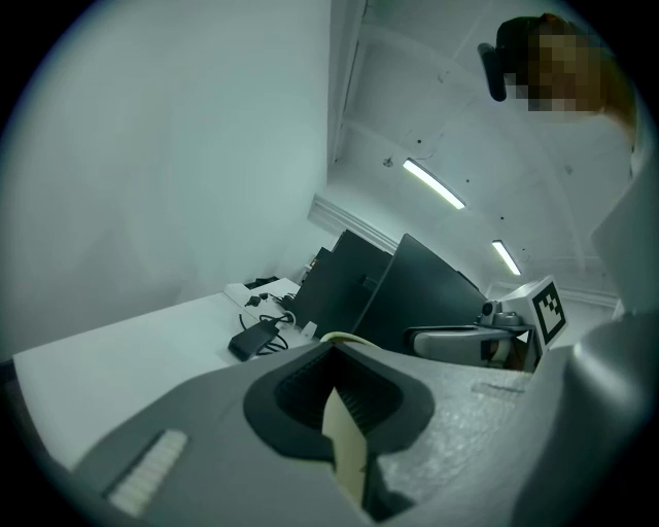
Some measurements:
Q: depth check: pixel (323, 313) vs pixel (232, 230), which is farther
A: pixel (232, 230)
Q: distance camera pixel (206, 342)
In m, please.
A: 0.24 meters
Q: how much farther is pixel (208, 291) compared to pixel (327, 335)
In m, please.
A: 1.08 meters
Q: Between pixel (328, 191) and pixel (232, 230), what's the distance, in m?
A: 2.42 meters
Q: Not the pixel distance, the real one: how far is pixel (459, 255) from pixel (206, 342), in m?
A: 4.47 meters
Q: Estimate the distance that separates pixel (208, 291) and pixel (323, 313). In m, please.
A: 1.40 meters
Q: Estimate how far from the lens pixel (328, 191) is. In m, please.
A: 3.13 meters
